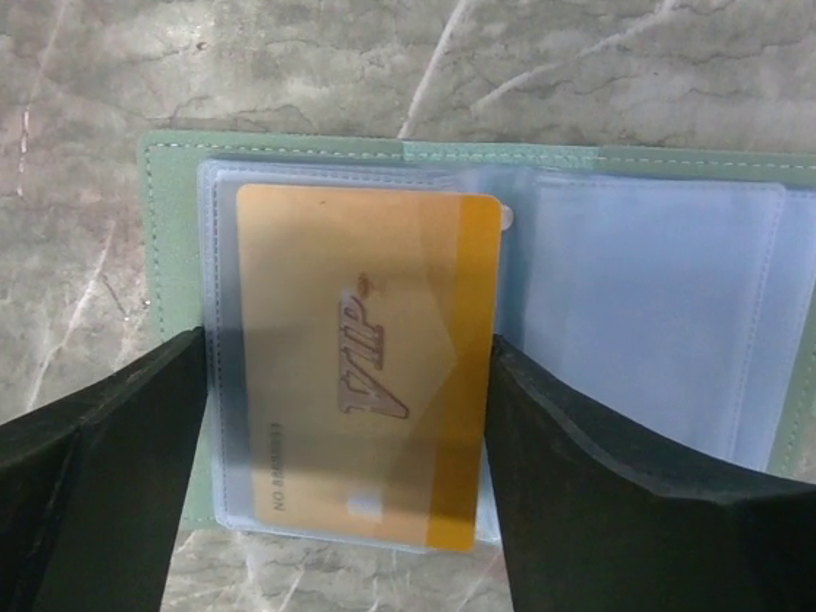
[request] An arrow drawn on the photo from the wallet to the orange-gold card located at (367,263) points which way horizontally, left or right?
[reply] left
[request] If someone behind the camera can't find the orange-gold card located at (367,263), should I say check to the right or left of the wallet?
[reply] left
